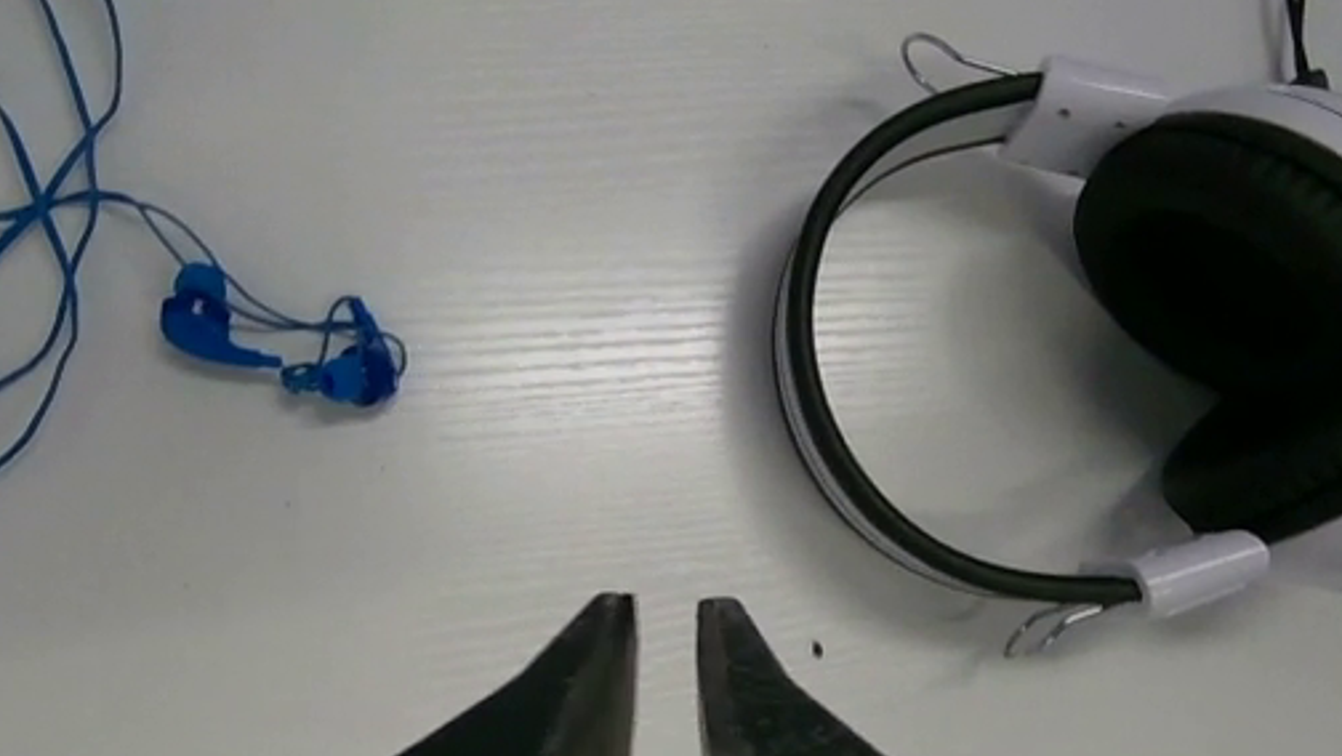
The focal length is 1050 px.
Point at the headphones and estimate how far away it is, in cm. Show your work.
Position in the image: (1260, 227)
Opposite edges: (1117, 72), (1216, 600)
Size in pixels = √((1216 - 1117)² + (600 - 72)²) = 537 px
Real size ≈ 14.5 cm
Distance = focal length × real size / size in pixels = 1050 × 14.5 / 537 = 28.4 cm
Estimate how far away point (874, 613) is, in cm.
31.0
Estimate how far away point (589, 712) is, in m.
0.10
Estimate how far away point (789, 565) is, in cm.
30.4
